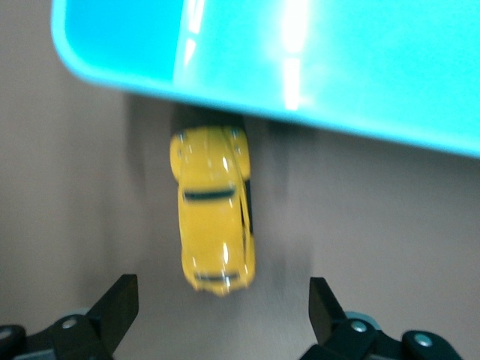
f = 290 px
The teal bin near (387, 70) sits toward which compass direction, east or west, if this photo was taken with the camera level and looking south? Return JSON.
=> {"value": "west"}
If the left and right halves of the photo were swapped, would the part of the teal bin near (387, 70) end up in the right half? Return JSON.
=> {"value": "no"}
